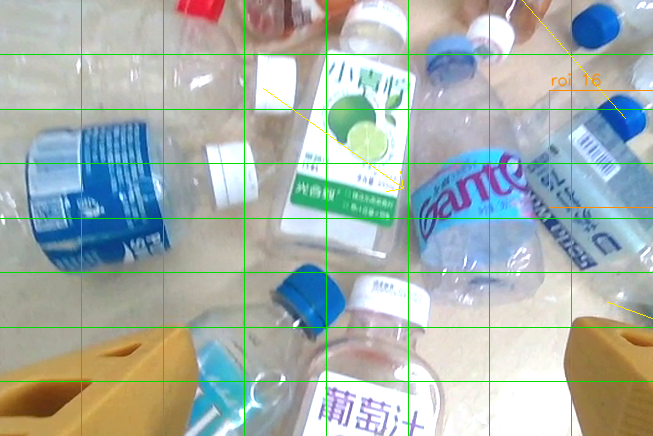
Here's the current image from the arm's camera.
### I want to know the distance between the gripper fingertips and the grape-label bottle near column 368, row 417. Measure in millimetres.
130

